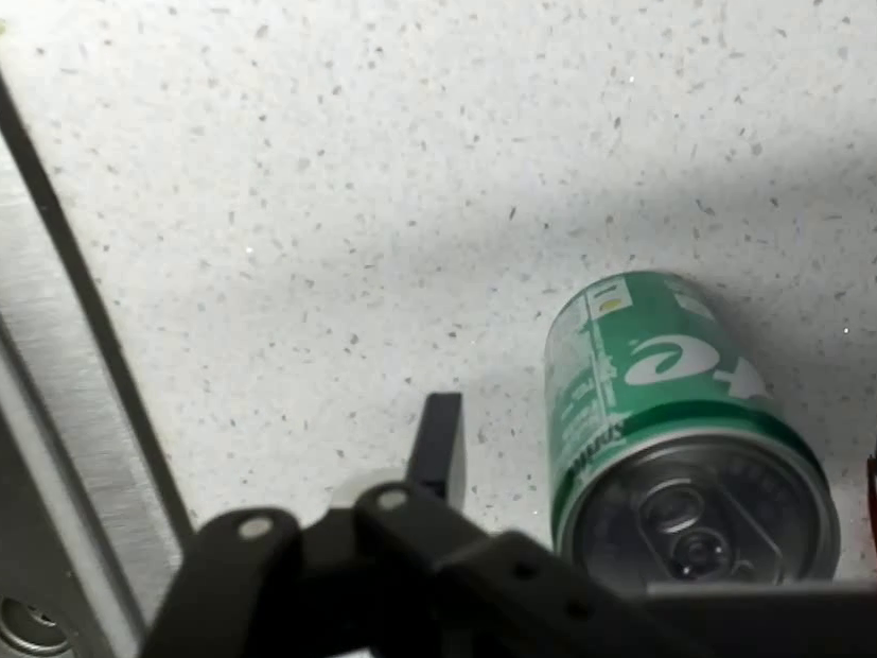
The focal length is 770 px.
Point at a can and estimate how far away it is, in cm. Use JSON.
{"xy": [686, 479], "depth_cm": 14.4}
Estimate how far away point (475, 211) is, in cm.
23.1
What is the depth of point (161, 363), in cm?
24.9
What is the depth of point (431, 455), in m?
0.133
